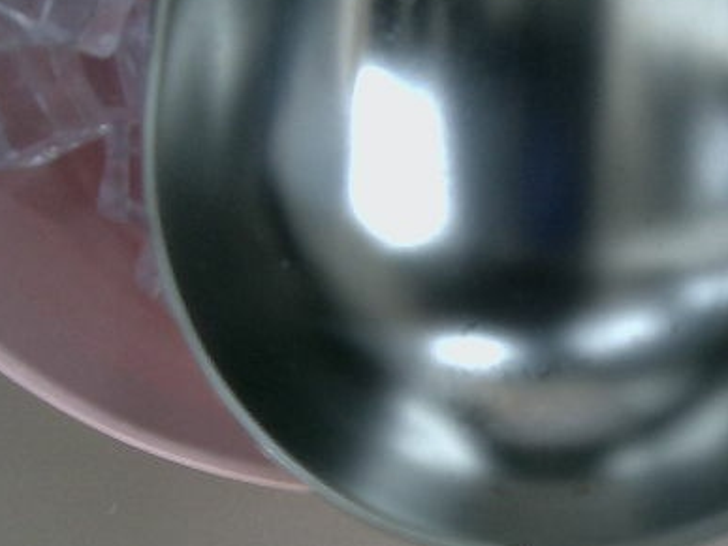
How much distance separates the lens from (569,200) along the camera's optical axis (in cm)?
11.5

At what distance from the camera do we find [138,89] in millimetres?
186

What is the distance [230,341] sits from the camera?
4.78 inches

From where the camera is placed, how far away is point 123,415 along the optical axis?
153 millimetres

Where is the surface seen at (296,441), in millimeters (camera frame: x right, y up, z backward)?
(-9, -23, -118)

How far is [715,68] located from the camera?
11.3cm

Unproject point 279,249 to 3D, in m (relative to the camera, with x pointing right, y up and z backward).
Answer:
(-0.011, 0.003, -0.122)

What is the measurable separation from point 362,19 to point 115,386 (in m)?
0.080

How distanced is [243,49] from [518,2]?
3.7 centimetres

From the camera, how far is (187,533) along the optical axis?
0.254m

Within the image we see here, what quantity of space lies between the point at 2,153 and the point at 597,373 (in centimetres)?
12.5

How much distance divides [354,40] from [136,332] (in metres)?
0.082

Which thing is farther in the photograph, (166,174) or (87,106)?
(87,106)

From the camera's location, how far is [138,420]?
0.154 meters

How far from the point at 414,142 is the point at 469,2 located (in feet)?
0.064

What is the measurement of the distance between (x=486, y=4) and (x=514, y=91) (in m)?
0.012

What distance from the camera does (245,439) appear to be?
0.518 feet

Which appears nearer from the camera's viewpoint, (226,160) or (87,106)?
(226,160)

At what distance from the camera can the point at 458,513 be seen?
0.112m

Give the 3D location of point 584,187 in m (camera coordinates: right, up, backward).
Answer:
(0.029, 0.011, -0.115)

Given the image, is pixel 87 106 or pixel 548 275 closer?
pixel 548 275
